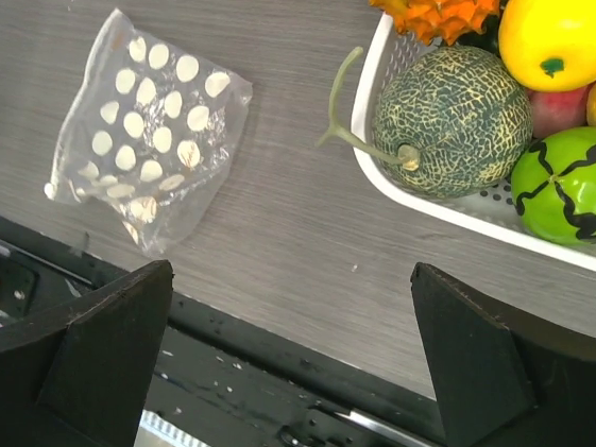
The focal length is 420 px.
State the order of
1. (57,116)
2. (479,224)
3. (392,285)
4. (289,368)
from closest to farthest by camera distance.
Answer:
(479,224)
(392,285)
(289,368)
(57,116)

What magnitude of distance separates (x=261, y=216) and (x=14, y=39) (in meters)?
0.494

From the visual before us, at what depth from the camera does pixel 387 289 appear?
1.362ft

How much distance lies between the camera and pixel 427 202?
32.3 cm

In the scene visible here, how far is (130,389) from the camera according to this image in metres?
0.114

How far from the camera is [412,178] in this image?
0.331 m

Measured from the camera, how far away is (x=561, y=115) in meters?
0.312

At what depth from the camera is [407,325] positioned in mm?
407

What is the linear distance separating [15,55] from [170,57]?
32.5 centimetres

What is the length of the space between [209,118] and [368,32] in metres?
0.191

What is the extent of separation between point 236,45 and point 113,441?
1.541ft

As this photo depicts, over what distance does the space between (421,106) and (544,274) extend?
200 millimetres

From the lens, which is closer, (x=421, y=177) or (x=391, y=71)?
(x=421, y=177)

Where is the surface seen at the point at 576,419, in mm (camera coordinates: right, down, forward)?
(43, 30, 63)

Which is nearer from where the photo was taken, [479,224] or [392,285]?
[479,224]

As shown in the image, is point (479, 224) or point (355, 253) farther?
point (355, 253)

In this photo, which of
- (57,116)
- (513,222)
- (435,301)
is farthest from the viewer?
(57,116)

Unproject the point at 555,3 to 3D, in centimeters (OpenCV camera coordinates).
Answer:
(15.3, -13.1, 24.5)

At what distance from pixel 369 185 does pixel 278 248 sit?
0.119m

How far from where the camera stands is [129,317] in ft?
0.370

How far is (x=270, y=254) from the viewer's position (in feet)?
1.504

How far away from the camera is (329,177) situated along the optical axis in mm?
442

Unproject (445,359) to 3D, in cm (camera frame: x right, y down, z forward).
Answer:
(4.1, 3.8, 11.6)
